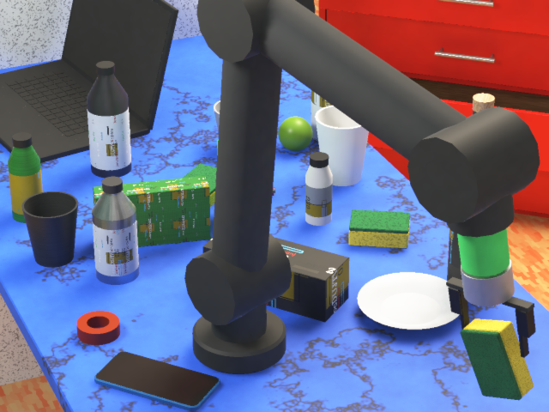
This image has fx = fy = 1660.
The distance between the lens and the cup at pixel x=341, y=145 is 2.69m.
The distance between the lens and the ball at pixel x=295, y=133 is 2.81m.
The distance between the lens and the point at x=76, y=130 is 2.89m.
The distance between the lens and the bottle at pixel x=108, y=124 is 2.71m.
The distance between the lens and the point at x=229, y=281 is 2.19m.
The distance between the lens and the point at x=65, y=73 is 3.11m.
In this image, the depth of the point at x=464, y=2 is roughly 3.78m.
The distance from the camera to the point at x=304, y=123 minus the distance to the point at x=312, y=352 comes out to 0.52m.
